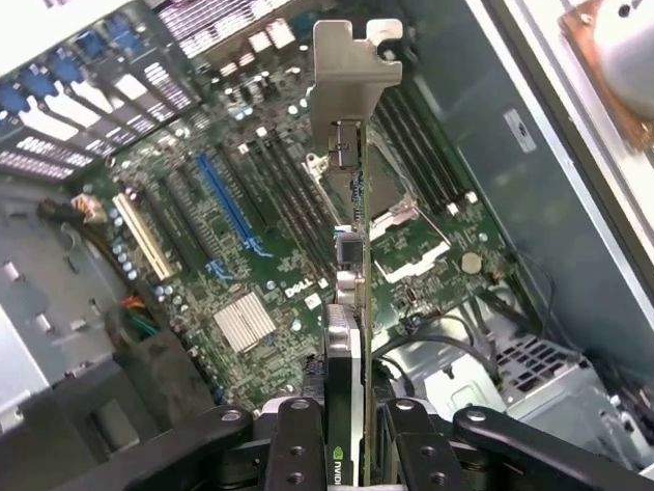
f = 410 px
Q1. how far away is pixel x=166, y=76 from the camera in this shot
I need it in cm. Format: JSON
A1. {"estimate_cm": 30.7}

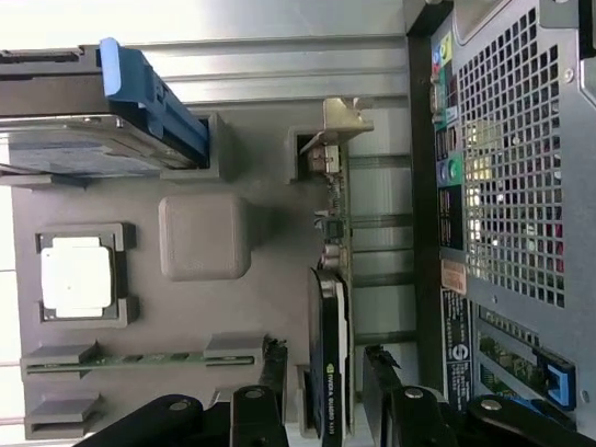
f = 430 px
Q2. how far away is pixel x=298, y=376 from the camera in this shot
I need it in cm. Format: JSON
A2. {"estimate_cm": 27.9}

